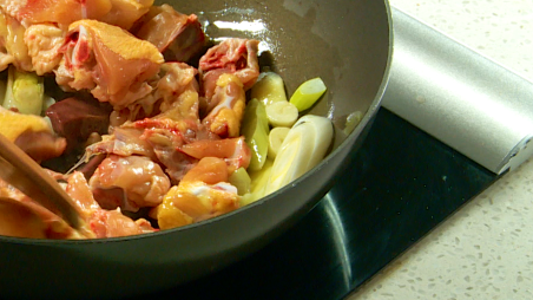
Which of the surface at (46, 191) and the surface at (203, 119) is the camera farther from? the surface at (203, 119)
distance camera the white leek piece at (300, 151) 68.5 cm
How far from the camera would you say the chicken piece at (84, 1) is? 75.1 cm
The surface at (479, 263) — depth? 67.1 cm
